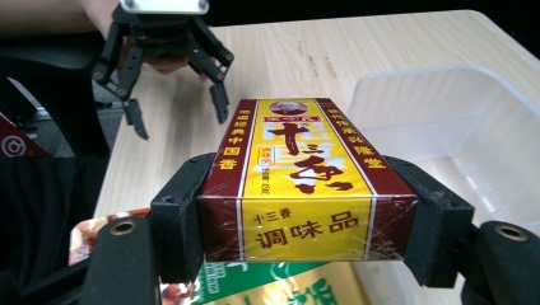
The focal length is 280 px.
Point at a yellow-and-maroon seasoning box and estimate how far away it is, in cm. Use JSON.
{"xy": [306, 200], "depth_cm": 7.6}
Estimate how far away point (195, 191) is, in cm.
7.6
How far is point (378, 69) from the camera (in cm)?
40.5
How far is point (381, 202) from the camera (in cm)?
7.6
